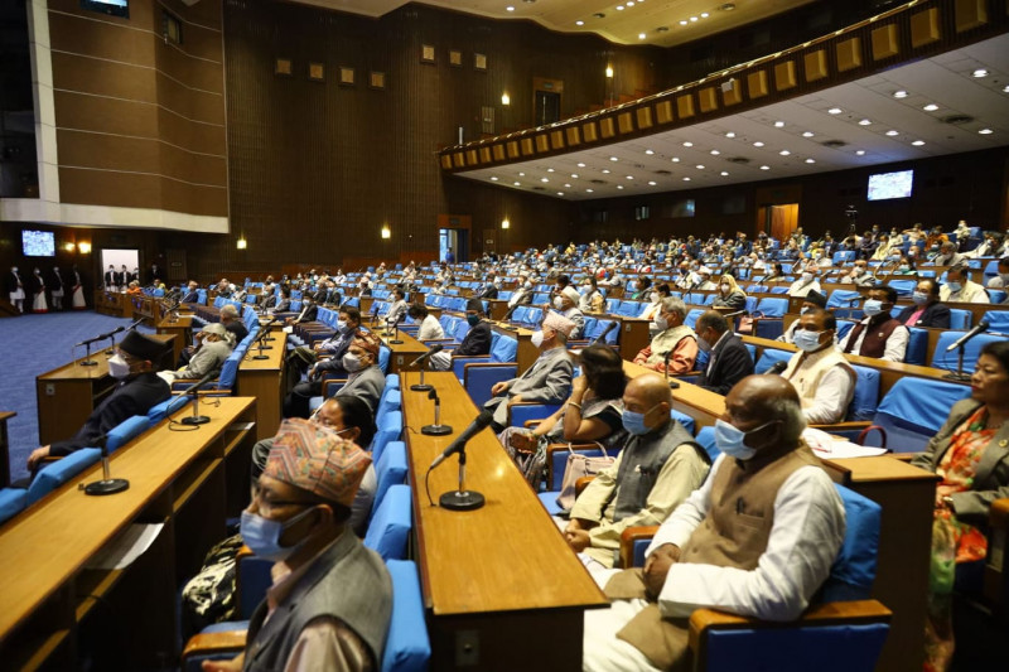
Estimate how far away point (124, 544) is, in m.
2.350
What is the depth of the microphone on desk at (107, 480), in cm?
239.1
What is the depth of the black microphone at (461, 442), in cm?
183.7
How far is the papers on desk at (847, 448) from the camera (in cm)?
214.5
